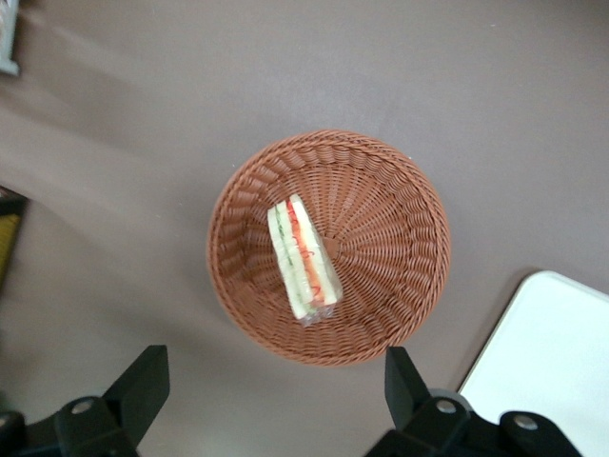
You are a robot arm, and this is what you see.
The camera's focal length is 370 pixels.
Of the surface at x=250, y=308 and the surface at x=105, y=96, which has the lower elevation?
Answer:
the surface at x=105, y=96
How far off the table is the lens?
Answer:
19.2 inches
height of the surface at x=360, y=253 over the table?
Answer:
0.7 inches
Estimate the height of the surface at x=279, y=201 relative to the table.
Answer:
0.6 inches
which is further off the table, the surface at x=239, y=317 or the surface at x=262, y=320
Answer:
the surface at x=239, y=317
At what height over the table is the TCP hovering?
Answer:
13.3 inches
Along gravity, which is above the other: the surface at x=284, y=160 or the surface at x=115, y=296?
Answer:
the surface at x=284, y=160
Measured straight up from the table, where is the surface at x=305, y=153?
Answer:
1.5 inches
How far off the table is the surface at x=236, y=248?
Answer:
0.9 inches
